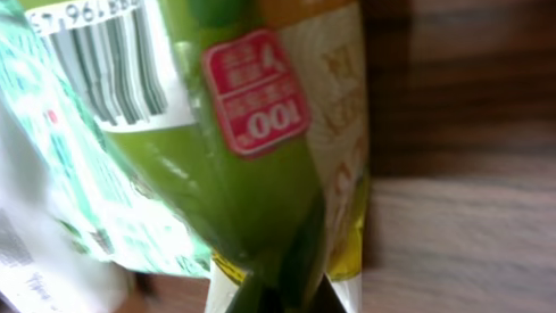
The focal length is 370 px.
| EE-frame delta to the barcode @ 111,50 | left by 3 cm; up by 6 cm; back by 0 cm |
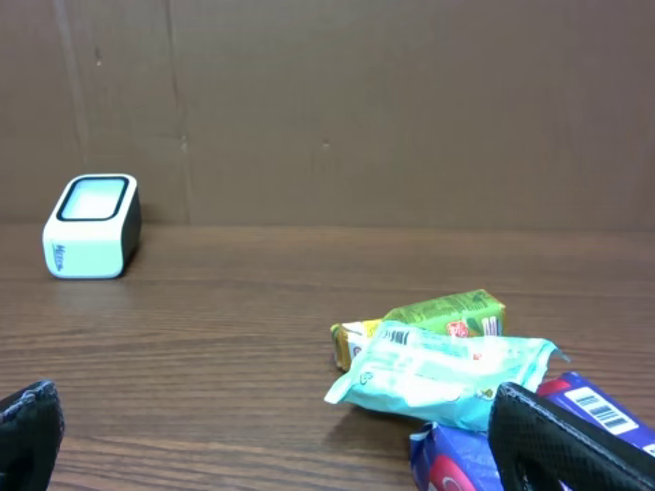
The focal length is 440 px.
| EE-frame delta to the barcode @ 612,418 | right by 19 cm; down by 12 cm; forward by 12 cm |
